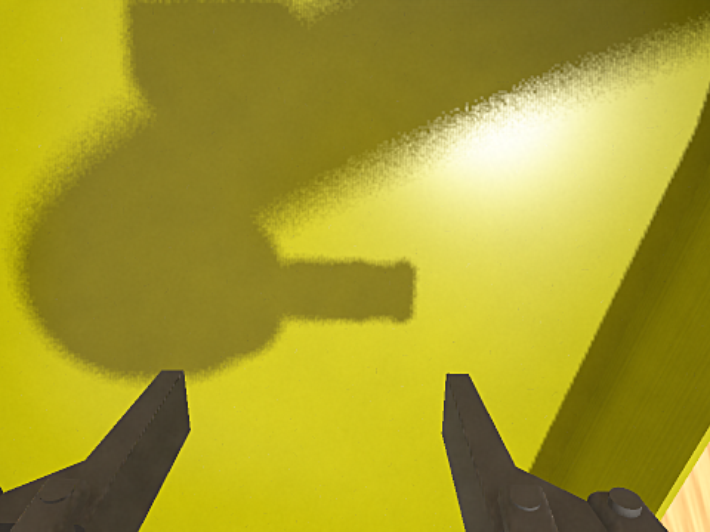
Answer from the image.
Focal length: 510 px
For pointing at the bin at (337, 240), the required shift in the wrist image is up.
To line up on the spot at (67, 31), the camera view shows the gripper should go up.
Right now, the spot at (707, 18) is 0.164 m from the gripper tips.
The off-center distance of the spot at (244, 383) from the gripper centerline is 0.036 m to the left.
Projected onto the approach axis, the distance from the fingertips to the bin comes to 0.073 m.
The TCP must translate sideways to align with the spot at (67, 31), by 0.084 m to the left.
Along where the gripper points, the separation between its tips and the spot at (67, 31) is 0.074 m.
